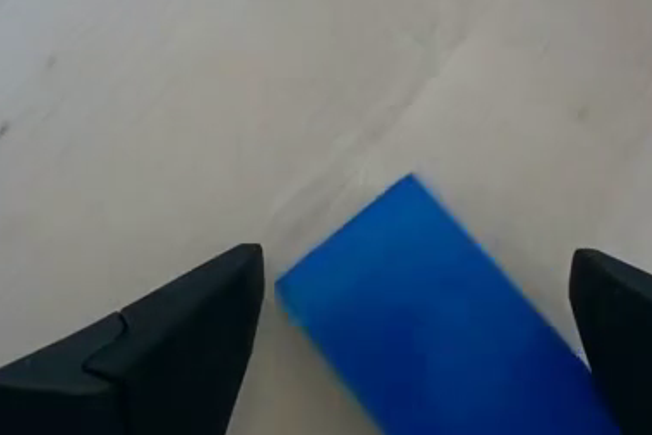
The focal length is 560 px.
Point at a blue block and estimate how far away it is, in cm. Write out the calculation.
Location: (466, 377)
Edges: (380, 427), (530, 306)
Span in pixels = sqrt((530 - 380)^2 + (427 - 306)^2) = 193 px
Physical span ≈ 3.4 cm
Distance from the camera = focal length * physical span / span in pixels = 560 * 3.4 / 193 = 9.9 cm
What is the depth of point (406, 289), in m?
0.10
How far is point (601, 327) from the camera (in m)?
0.09
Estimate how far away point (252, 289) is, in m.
0.10
